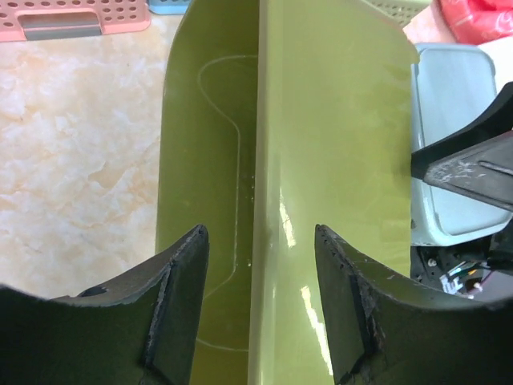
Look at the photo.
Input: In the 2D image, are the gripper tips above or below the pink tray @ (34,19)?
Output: below
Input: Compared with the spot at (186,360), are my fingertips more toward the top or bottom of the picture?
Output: top
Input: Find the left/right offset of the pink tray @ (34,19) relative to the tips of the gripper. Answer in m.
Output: 0.251 to the left
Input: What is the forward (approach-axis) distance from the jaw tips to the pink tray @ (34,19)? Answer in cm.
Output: 27.9
